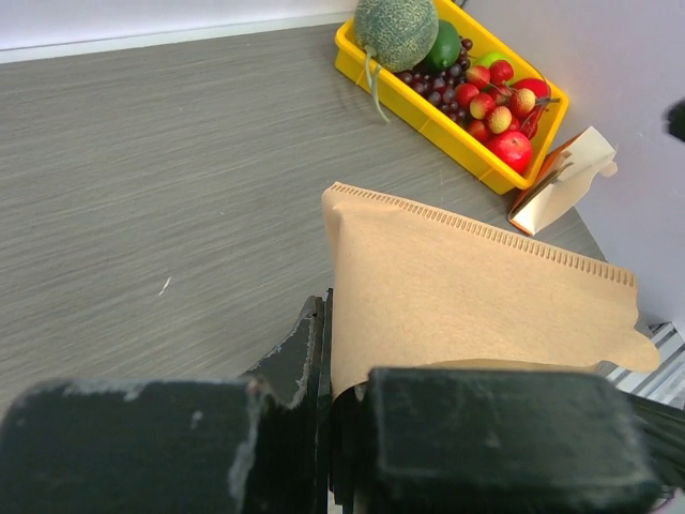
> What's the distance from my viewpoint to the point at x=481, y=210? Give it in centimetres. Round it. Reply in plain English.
It's about 67 cm away.
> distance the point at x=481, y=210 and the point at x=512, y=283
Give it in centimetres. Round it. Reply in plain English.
They're about 57 cm apart.
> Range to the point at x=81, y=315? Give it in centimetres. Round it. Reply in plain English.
It's roughly 44 cm from the lens.
